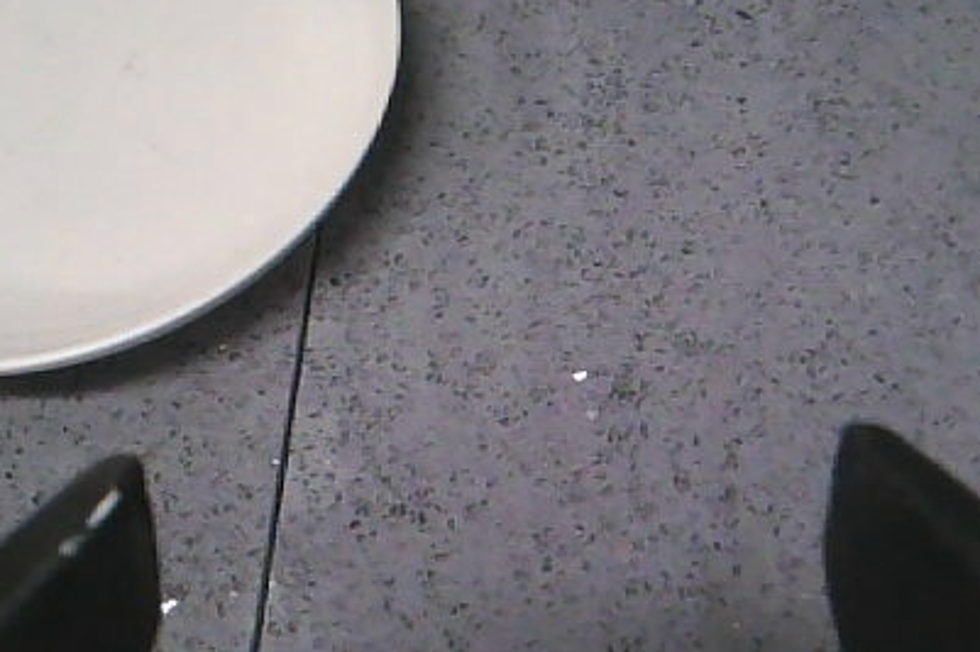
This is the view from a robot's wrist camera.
<question>Quick one: fingertip distance to the plate located at (52,81)? A rough figure will do.</question>
<answer>28 centimeters</answer>
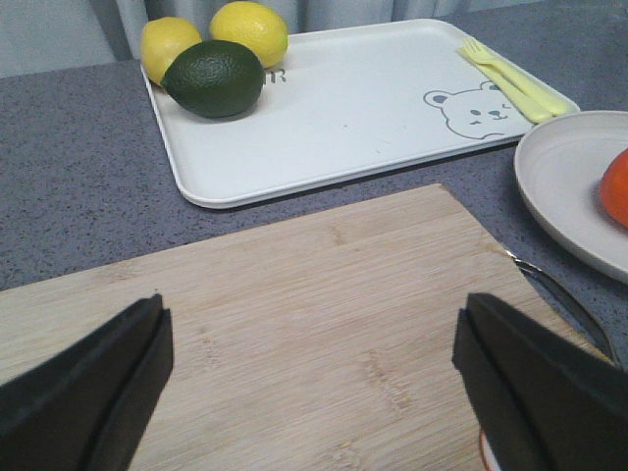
<question>Quick one: fingertip distance to the plate located at (563,156)? A rough figure will do.</question>
<answer>38 centimeters</answer>
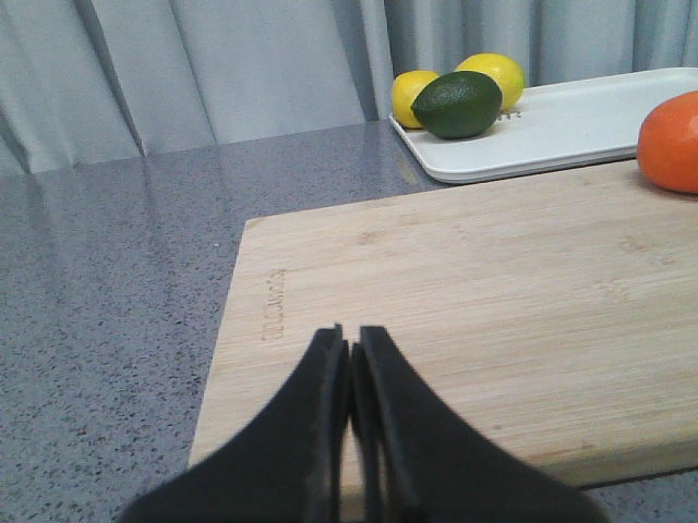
<question>Quick one: fingertip distance to the orange located at (668,142)? A rough figure will do.</question>
<answer>28 centimeters</answer>
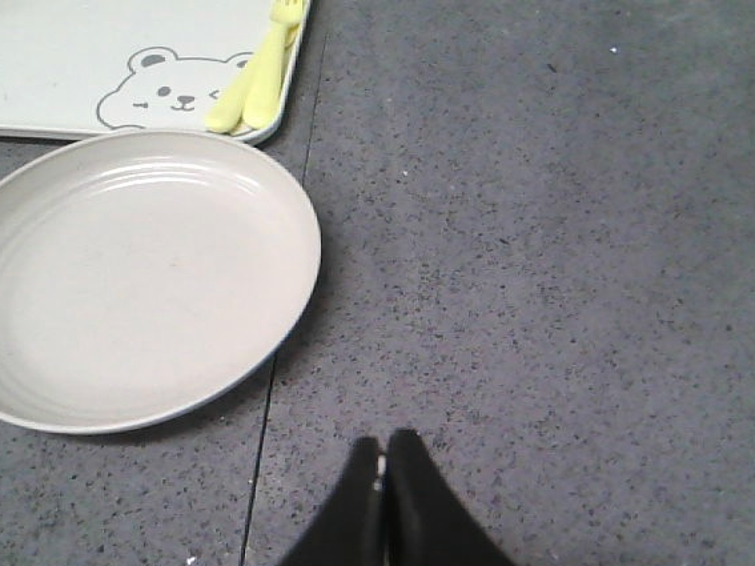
<question>Quick one: fingertip distance to the plate located at (139,265)? A rough figure will do.</question>
<answer>29 centimeters</answer>
